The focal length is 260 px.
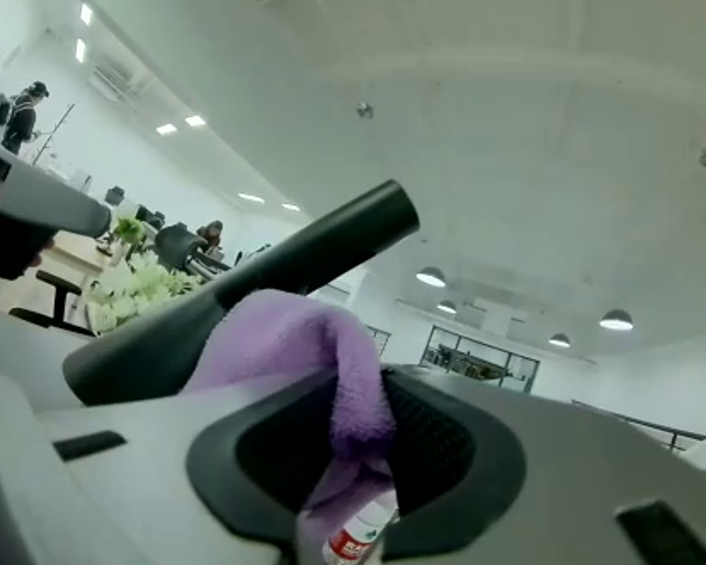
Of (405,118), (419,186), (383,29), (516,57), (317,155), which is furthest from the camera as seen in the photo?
(419,186)

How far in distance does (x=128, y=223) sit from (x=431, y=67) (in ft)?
9.370

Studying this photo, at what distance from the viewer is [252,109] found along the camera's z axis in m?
2.212

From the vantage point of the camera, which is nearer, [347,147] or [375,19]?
[375,19]

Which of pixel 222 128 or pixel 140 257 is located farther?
pixel 222 128

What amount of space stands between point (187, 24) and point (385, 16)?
179.5cm

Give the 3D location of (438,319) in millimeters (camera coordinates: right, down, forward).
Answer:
(2279, 1029, 6815)

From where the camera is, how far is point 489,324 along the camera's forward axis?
19.198 feet

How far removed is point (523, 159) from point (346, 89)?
2352 mm

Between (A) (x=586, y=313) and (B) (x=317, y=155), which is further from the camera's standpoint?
(A) (x=586, y=313)

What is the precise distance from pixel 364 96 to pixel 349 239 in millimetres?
3334

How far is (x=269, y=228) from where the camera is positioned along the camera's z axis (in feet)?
20.152

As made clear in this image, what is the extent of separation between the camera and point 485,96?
6.453 feet

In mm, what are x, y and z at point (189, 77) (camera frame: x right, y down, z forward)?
(-1500, -1752, 1613)

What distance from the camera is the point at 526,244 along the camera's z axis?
393.4 centimetres

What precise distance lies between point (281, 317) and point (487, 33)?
2.661m

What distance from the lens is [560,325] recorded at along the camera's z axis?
5.231m

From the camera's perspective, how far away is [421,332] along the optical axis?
22.009ft

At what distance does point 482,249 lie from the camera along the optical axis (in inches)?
188.16

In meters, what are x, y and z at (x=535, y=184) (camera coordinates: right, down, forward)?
(2.375, -1.185, 2.730)

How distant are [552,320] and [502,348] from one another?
4.715 ft

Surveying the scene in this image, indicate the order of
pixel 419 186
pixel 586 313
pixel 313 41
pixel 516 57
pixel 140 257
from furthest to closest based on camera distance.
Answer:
pixel 586 313 → pixel 419 186 → pixel 313 41 → pixel 516 57 → pixel 140 257

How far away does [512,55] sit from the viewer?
56.83 inches
